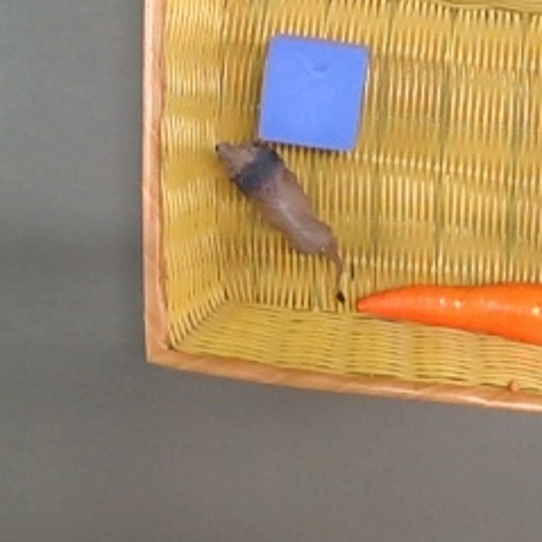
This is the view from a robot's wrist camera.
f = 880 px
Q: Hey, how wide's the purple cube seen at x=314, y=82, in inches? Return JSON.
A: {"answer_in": 2.3}
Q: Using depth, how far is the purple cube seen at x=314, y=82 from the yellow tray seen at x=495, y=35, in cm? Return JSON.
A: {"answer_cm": 13.1}
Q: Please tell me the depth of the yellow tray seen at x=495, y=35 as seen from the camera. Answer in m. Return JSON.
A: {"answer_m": 0.577}
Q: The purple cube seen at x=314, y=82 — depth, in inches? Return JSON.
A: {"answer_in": 20.9}
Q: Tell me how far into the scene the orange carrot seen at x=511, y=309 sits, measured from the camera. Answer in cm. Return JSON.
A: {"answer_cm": 58.0}
